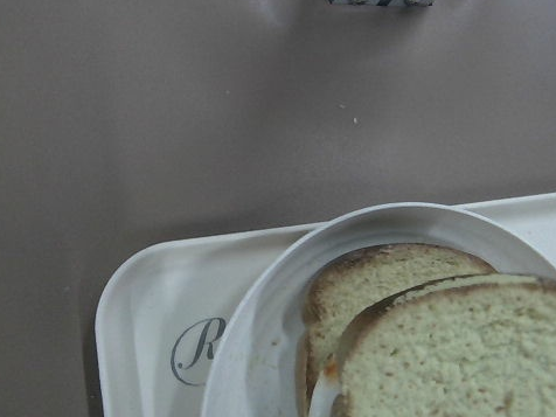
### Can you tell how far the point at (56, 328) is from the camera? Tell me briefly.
22.8 cm from the camera.

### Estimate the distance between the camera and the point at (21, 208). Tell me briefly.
Close to 23.4 cm.

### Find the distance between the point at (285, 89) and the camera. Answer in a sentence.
I'd say 28.2 cm.

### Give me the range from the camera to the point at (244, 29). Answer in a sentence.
Its depth is about 28.3 cm.

